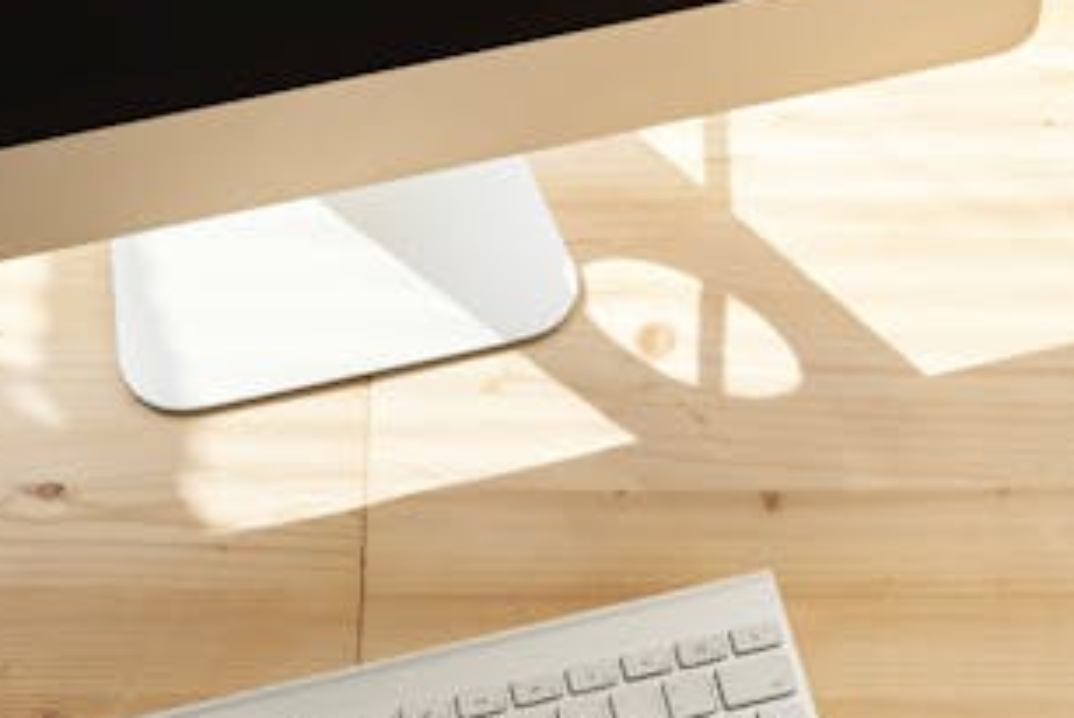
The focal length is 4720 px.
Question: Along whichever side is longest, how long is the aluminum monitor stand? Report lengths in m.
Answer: 0.17 m or so.

